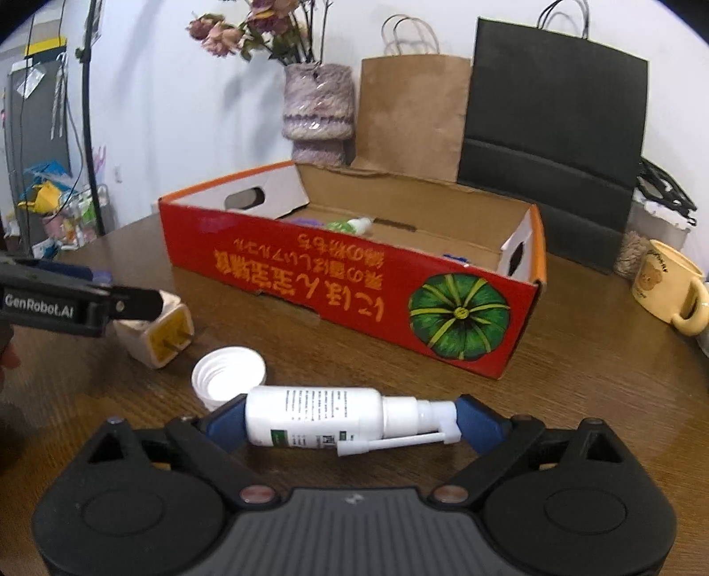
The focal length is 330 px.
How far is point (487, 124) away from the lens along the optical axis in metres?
0.363

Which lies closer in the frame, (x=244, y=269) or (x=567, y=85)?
(x=244, y=269)

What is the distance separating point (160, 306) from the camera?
0.167 meters

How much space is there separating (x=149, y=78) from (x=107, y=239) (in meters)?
0.950

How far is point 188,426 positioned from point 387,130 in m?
0.542

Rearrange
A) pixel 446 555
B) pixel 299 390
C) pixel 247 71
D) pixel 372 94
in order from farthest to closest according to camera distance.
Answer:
pixel 247 71 > pixel 372 94 > pixel 299 390 > pixel 446 555

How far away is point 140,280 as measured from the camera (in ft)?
0.911

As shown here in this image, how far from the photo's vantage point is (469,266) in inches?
6.38

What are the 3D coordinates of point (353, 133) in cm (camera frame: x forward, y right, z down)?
(53.5, -0.5, -34.4)

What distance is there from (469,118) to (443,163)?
0.311 feet

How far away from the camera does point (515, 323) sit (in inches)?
6.49

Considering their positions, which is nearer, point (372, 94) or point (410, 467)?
point (410, 467)

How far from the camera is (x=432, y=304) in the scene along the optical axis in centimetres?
18.5

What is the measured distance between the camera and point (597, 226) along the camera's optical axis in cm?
34.2

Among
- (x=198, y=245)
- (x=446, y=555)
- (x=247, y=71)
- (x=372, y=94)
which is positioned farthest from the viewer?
(x=247, y=71)

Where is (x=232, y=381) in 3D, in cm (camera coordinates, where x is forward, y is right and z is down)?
(16.1, -6.4, 3.2)

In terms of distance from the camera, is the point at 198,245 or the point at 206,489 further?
the point at 198,245

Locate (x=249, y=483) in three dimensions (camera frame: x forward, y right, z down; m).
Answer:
(0.060, -0.022, 0.034)

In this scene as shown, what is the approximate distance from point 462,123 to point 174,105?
0.928 meters

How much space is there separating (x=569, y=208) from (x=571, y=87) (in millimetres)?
171

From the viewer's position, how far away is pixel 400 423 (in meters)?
0.130

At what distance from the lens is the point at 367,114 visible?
1.643ft

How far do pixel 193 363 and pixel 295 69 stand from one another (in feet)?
1.692
